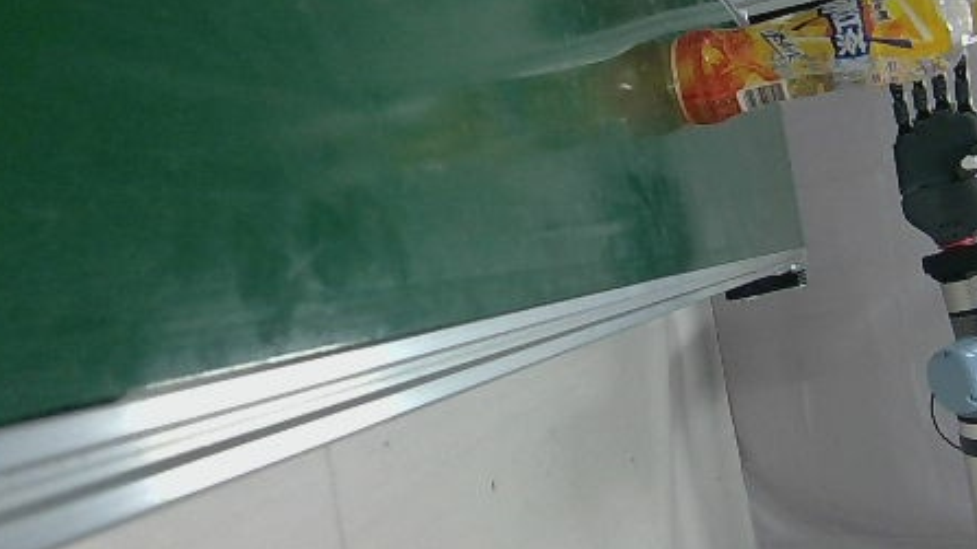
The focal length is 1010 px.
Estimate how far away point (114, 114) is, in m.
0.164
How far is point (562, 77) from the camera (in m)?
0.419
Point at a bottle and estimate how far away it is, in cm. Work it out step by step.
Position in the image: (768, 75)
Edge pixels: (832, 0), (849, 83)
Size in pixels = sqrt((849 - 832)**2 + (83 - 0)**2) = 85 px
True size ~ 5.9 cm
Depth = focal length * true size / size in pixels = 1010 * 5.9 / 85 = 70.1 cm
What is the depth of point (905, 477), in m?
1.585
